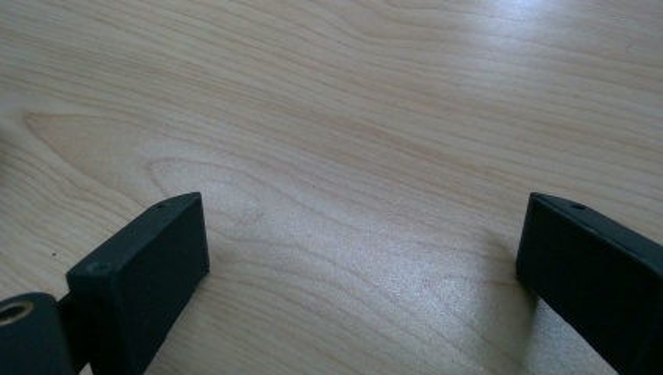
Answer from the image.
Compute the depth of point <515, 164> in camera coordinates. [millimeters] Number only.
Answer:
115
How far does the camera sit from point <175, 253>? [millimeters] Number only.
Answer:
71
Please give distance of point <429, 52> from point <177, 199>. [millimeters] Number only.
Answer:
116
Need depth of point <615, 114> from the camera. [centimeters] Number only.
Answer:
12.5
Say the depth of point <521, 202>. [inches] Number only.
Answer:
4.3
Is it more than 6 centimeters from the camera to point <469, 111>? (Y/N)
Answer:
Y
